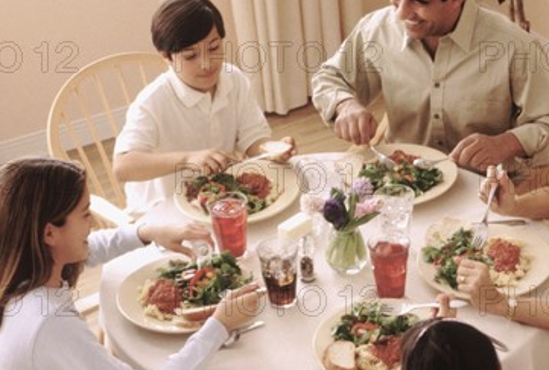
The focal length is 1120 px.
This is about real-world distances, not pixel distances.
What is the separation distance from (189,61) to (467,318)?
1.14 metres

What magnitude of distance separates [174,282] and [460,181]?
2.56 feet

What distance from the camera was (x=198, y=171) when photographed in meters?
2.84

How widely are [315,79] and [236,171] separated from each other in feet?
1.75

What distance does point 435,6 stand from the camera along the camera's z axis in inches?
115

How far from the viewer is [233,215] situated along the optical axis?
247cm

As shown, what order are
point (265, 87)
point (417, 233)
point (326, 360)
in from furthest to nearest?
point (265, 87) > point (417, 233) > point (326, 360)

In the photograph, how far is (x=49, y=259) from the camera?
2235 millimetres

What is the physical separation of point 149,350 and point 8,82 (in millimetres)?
2456

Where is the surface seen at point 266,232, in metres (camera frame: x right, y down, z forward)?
(-0.02, 0.11, 2.64)

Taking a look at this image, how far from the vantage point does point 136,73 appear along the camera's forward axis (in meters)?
4.69

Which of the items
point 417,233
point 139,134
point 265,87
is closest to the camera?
point 417,233

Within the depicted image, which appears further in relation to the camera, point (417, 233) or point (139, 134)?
point (139, 134)

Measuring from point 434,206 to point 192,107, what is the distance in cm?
79

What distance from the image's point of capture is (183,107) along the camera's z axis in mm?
3095

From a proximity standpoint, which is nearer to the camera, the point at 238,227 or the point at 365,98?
the point at 238,227

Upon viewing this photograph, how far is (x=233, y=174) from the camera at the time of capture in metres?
2.86

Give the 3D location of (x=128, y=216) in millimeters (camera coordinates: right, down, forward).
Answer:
(-398, 88, 3084)

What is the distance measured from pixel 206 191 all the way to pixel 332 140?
1.94 metres

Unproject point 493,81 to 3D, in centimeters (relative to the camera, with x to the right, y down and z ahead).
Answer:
(59, -28, 302)

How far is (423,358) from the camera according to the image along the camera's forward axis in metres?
1.75

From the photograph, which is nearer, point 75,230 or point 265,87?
point 75,230

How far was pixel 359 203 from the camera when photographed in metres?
2.54
